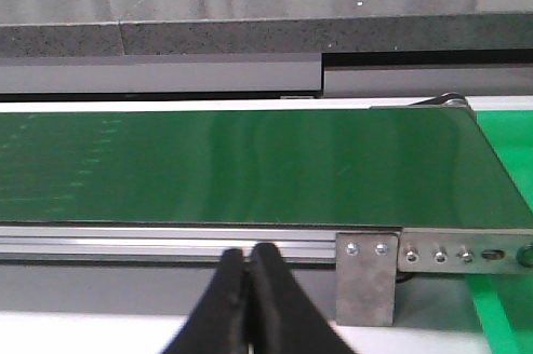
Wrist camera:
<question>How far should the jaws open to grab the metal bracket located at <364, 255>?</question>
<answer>1.3 inches</answer>
